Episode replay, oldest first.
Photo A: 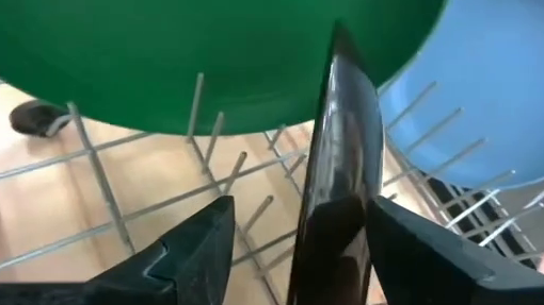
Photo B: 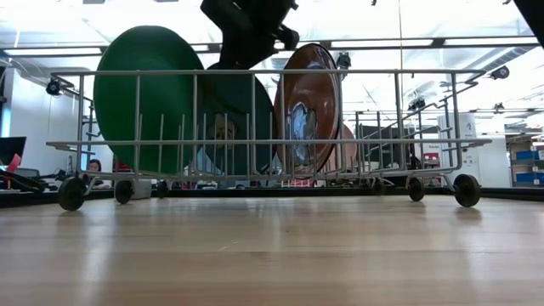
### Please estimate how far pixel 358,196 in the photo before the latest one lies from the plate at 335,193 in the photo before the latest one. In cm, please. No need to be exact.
Looks like 1 cm.

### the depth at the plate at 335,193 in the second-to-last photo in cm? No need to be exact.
The camera is 10 cm from the plate at 335,193 in the second-to-last photo.

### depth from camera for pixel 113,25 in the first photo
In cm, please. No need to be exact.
About 19 cm from the camera.

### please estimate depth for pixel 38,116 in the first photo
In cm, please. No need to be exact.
30 cm.

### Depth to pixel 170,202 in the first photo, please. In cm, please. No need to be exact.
Approximately 31 cm.

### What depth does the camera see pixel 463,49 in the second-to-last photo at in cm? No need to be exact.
The depth is 33 cm.

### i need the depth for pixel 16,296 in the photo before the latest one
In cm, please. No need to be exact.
Pixel 16,296 in the photo before the latest one sits about 4 cm away.

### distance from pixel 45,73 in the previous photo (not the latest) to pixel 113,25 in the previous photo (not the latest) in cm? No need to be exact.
Around 4 cm.

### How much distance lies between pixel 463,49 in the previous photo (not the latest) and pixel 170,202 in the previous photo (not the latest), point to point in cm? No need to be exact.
Estimated: 31 cm.

